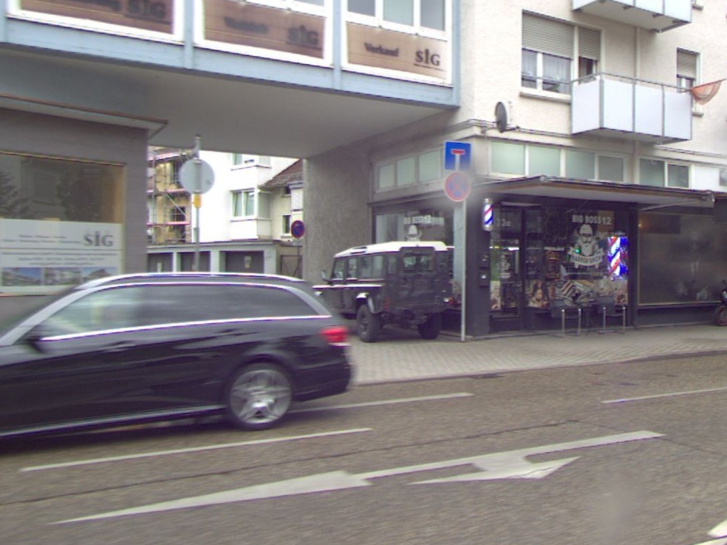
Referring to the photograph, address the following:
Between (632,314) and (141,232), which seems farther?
(632,314)

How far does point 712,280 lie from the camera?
62.4 feet

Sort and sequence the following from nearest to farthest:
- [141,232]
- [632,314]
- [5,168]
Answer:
1. [141,232]
2. [632,314]
3. [5,168]

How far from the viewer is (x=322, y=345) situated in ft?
24.8

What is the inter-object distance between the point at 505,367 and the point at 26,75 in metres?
9.53

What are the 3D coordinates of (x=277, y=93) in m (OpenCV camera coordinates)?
(-1.82, -3.71, 15.21)

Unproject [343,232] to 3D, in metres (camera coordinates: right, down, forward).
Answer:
(-0.55, -1.14, 20.88)

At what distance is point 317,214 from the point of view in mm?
22542

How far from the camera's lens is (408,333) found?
15115 mm

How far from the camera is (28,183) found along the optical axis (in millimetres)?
19590

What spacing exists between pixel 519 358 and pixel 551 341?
239cm

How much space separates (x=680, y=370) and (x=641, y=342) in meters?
3.41

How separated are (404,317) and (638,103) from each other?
7251 millimetres

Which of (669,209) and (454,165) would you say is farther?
(669,209)

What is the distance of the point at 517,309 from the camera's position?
16493 millimetres

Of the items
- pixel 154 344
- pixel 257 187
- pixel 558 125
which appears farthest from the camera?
pixel 257 187

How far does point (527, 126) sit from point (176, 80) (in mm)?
7589

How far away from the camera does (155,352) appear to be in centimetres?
665

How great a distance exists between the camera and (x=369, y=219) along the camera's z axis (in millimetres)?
19492

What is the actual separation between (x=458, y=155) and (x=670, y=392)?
7.73 meters

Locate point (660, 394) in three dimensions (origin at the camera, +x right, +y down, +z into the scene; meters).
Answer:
(3.52, 1.39, 8.09)

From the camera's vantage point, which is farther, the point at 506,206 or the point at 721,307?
the point at 721,307

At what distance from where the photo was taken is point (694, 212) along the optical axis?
1845 centimetres
